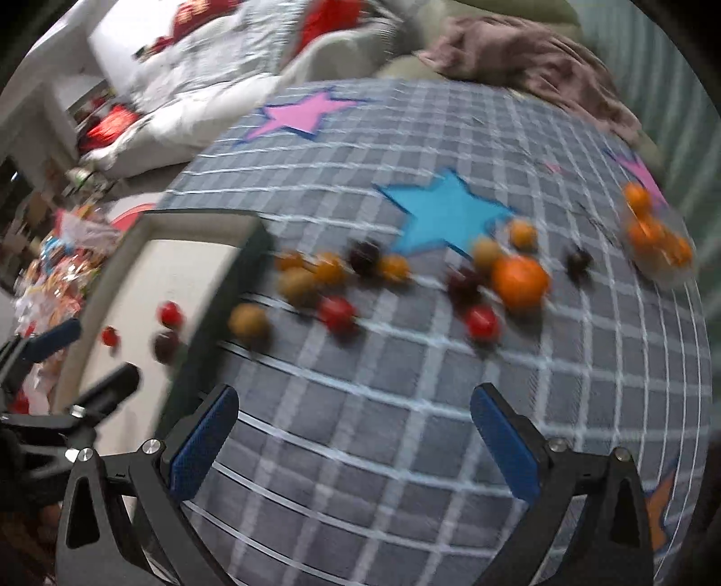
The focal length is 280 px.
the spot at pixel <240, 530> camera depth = 130 millimeters
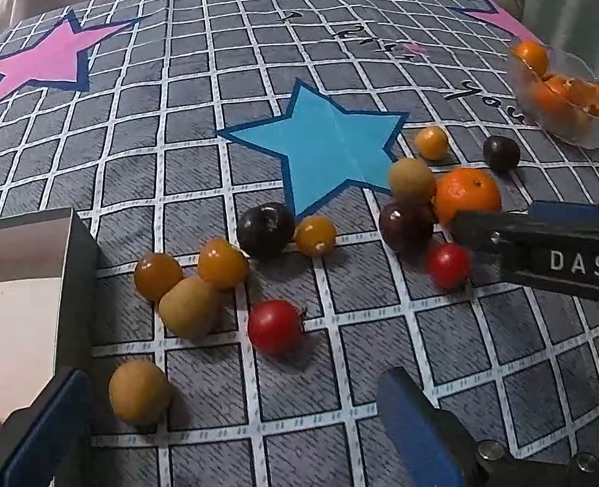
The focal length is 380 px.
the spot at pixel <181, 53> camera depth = 301 millimeters
